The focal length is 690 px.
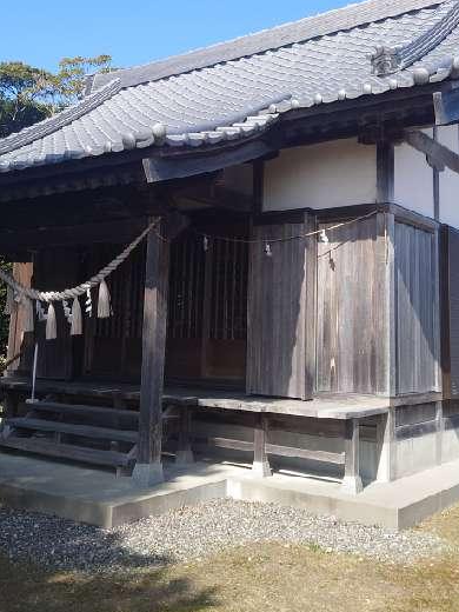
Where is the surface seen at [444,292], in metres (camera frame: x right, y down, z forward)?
(2.56, -0.17, 8.22)

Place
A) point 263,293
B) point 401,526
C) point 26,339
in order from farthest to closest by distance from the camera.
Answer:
point 26,339
point 263,293
point 401,526

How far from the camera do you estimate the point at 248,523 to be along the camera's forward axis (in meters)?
6.06

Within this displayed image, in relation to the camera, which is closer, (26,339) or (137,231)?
(137,231)

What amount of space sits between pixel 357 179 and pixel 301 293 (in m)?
1.35

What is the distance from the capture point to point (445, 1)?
928 cm

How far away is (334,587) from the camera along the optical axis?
185 inches

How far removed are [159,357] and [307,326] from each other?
163 cm

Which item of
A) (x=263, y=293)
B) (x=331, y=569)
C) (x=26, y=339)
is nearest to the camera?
(x=331, y=569)

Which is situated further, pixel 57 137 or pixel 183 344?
pixel 57 137

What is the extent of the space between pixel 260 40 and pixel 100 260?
486 cm

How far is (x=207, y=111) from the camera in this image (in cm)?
839

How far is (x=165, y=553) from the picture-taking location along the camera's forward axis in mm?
5311

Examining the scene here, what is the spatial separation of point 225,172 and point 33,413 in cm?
396

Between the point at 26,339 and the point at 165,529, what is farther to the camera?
the point at 26,339

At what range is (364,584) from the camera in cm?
476

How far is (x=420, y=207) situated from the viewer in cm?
786

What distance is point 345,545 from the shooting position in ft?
18.2

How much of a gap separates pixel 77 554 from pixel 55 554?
0.50ft

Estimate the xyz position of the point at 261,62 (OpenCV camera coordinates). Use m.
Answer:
(0.50, -3.76, 10.47)

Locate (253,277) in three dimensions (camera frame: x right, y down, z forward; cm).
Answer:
(27, -32, 759)

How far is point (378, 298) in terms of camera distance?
6972 millimetres

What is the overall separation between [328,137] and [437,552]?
162 inches
